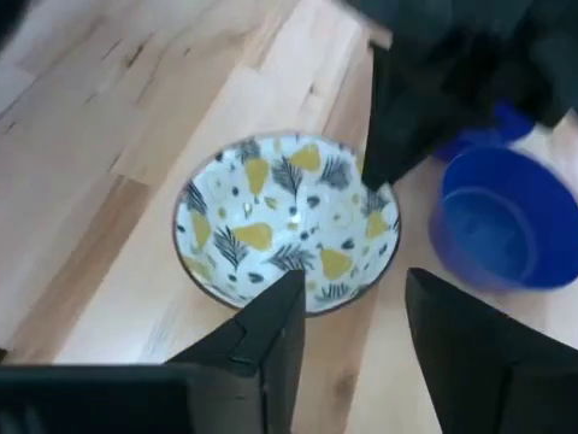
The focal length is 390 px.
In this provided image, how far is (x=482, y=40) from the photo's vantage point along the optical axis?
0.161 m

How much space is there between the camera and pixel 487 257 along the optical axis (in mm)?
301

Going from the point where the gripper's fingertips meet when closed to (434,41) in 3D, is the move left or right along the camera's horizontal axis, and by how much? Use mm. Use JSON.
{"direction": "right", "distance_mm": 41}

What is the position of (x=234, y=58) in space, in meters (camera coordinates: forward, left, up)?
(0.373, 0.051, 0.149)

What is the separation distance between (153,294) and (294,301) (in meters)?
0.202

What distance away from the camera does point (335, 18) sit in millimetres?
421

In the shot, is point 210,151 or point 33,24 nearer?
point 210,151

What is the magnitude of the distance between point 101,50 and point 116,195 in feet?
0.494

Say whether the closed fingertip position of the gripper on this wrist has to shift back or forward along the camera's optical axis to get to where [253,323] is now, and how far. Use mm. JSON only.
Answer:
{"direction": "back", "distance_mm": 35}

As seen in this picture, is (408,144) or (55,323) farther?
(55,323)

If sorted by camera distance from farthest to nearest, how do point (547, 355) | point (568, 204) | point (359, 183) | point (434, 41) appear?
point (568, 204) > point (359, 183) > point (434, 41) > point (547, 355)

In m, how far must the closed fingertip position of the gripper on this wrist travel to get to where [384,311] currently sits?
0.179

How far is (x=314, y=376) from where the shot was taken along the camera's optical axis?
24.9 centimetres

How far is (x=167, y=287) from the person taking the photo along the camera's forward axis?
0.870 ft

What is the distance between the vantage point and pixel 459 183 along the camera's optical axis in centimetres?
31.9

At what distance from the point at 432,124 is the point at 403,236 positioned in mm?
127

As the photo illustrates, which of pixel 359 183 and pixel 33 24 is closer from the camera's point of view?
pixel 359 183

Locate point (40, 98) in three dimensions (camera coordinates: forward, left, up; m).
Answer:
(0.324, 0.195, 0.093)

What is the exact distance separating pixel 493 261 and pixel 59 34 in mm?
417

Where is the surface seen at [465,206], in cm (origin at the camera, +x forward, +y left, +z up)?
(32.2, -15.2, 0.9)

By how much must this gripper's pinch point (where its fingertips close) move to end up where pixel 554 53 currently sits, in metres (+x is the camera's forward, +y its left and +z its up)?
(0.034, -0.083, 0.084)

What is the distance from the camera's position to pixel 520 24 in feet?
0.503

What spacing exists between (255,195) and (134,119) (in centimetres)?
13.9

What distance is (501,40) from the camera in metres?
0.161

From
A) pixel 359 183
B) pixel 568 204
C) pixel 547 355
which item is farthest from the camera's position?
pixel 568 204

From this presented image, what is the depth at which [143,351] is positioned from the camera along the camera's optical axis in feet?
0.805

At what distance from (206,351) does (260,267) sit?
18.5 cm
